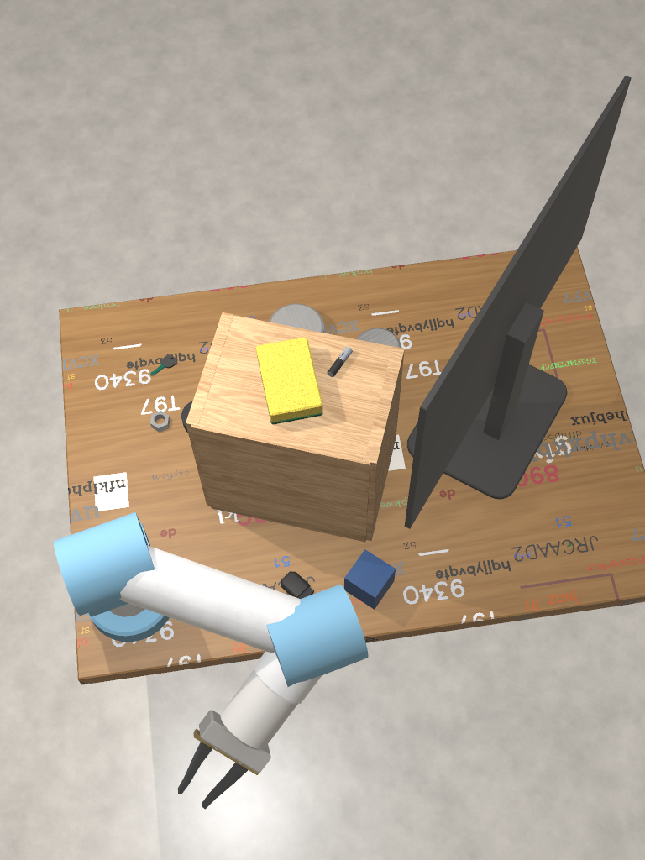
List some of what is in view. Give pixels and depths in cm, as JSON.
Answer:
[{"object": "plug", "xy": [296, 585], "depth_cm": 158.0}, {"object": "sponge", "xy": [289, 380], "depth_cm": 142.0}]

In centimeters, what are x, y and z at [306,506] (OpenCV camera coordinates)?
(-2.2, 10.2, 155.7)

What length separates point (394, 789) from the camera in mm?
2054

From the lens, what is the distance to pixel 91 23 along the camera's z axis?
290.7cm

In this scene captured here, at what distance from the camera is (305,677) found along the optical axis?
130.8 cm

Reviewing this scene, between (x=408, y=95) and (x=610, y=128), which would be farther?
(x=408, y=95)

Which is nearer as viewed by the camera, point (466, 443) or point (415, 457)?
point (415, 457)

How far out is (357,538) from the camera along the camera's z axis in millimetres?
1617

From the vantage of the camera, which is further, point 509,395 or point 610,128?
point 509,395

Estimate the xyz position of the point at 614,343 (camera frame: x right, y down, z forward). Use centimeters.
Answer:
(61.8, -18.4, 246.4)

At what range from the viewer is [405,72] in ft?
9.245

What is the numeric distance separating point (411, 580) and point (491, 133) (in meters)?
1.476

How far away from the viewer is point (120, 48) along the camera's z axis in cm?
286.7

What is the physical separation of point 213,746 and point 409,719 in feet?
2.762

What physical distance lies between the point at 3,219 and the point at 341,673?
1.291 metres

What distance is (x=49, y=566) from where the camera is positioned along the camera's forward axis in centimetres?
225.3

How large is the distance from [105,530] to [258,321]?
1.140 ft

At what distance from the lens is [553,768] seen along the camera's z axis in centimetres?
206.6
